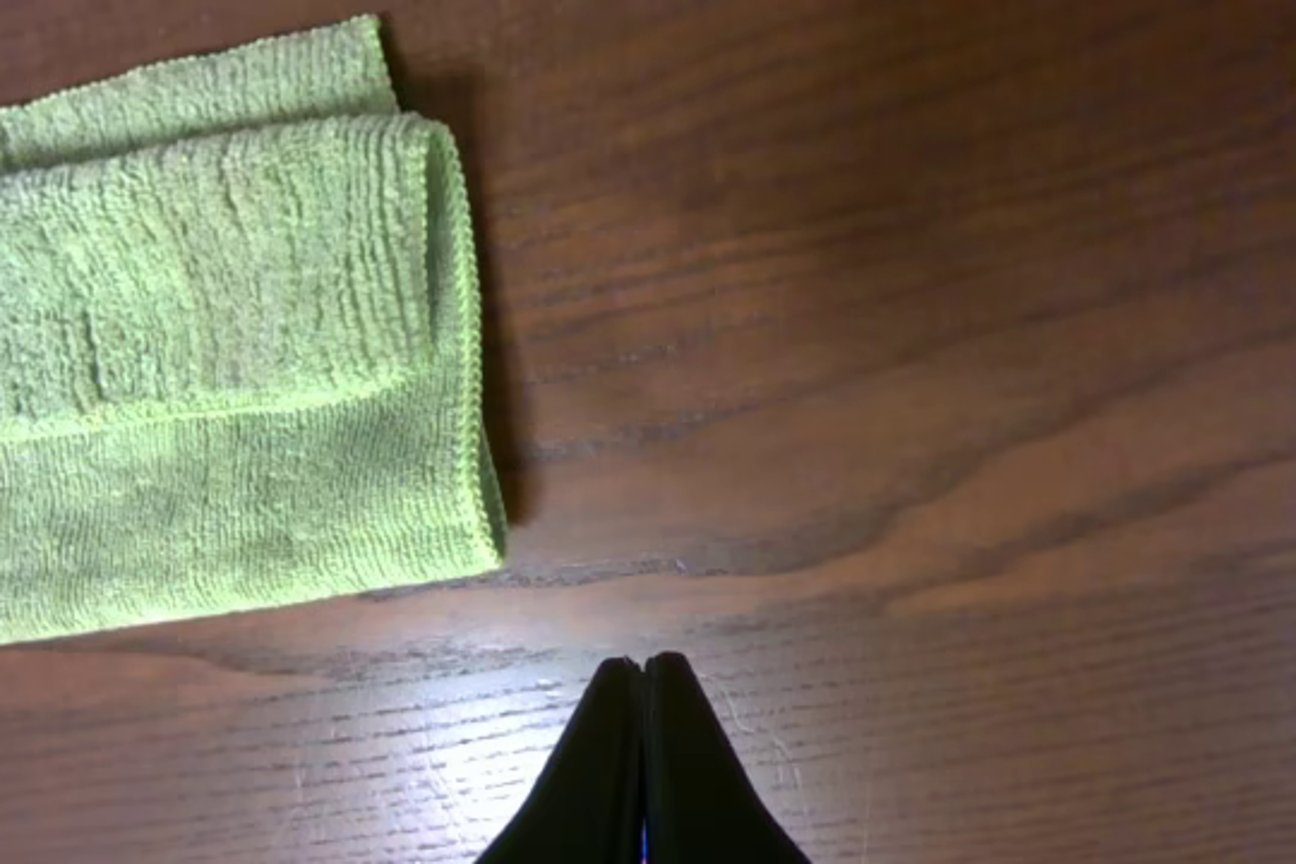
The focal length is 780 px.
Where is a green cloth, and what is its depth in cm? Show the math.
Pixel: (176, 421)
Edge pixels: (120, 78), (195, 615)
Size in pixels = sqrt((195 - 120)**2 + (615 - 78)**2) = 542 px
Physical size ~ 12.8 cm
Depth = focal length * physical size / size in pixels = 780 * 12.8 / 542 = 18.4 cm
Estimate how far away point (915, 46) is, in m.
0.16
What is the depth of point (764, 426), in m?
0.18
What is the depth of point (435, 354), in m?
0.17
